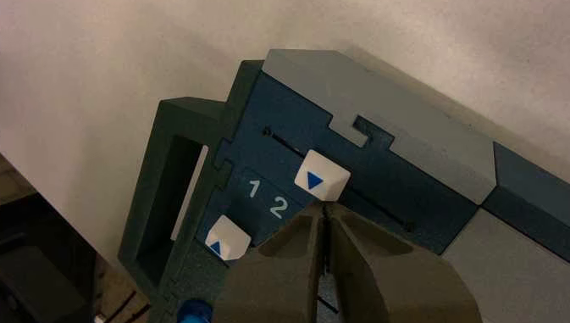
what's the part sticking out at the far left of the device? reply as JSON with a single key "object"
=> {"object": "dark green handle"}
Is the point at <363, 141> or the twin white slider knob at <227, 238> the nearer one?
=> the point at <363, 141>
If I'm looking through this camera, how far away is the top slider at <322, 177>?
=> 0.141 m
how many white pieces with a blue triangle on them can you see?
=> There are two white pieces with a blue triangle.
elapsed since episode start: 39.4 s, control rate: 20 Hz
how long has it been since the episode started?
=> It has been 39.4 s since the episode started.
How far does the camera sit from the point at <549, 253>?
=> 0.117 m
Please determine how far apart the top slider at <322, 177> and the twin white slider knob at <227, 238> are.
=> 0.062 m
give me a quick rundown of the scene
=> A dark blue, green and grey device lies at an angle on a pale surface, with white pieces marked with blue triangles on its face. Dark gripper fingers reach in from the bottom centre. The lower left corner is dark, with some cables visible past the edge of the surface.
